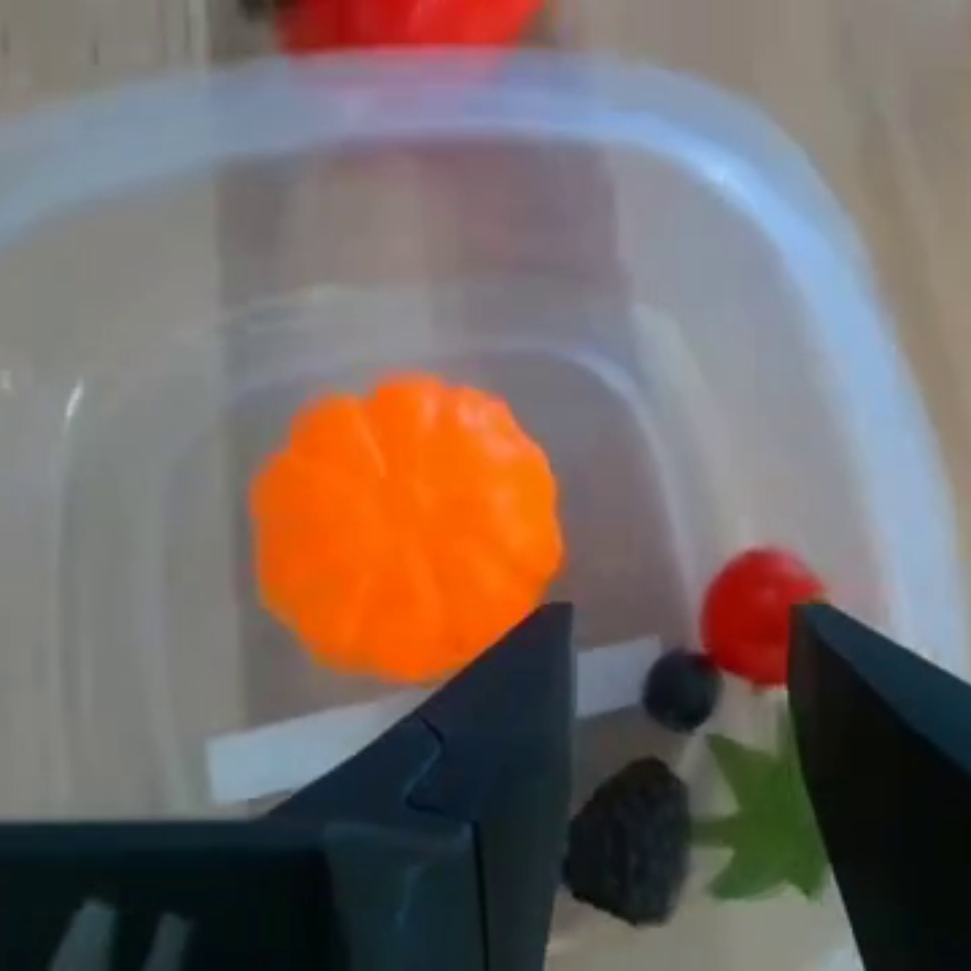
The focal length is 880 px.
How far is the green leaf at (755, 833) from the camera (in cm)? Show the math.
True size: about 3.0 cm
Edges: (729, 736), (771, 890)
Size in the image = sqrt((771 - 729)^2 + (890 - 736)^2) = 160 px
Depth = focal length * true size / size in the image = 880 * 3.0 / 160 = 16.5 cm
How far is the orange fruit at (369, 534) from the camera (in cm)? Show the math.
True size: about 5.0 cm
Edges: (255, 547), (558, 514)
Size in the image = sqrt((558 - 255)^2 + (547 - 514)^2) = 305 px
Depth = focal length * true size / size in the image = 880 * 5.0 / 305 = 14.4 cm
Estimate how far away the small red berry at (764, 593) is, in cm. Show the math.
True size: about 2.5 cm
Edges: (730, 671), (783, 550)
Size in the image = sqrt((783 - 730)^2 + (671 - 550)^2) = 132 px
Depth = focal length * true size / size in the image = 880 * 2.5 / 132 = 16.7 cm
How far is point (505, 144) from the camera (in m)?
0.20
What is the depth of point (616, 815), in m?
0.16
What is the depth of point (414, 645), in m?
0.14
